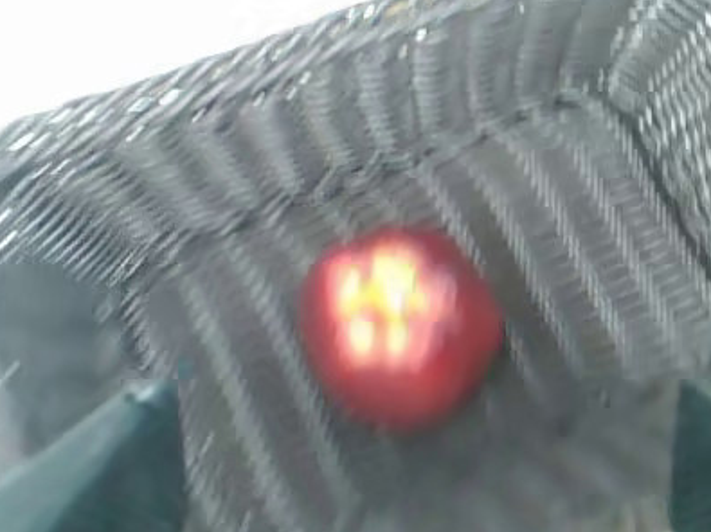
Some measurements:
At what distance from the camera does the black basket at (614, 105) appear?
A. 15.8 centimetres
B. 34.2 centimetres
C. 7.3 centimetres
B. 34.2 centimetres

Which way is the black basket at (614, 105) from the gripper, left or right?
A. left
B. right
B. right

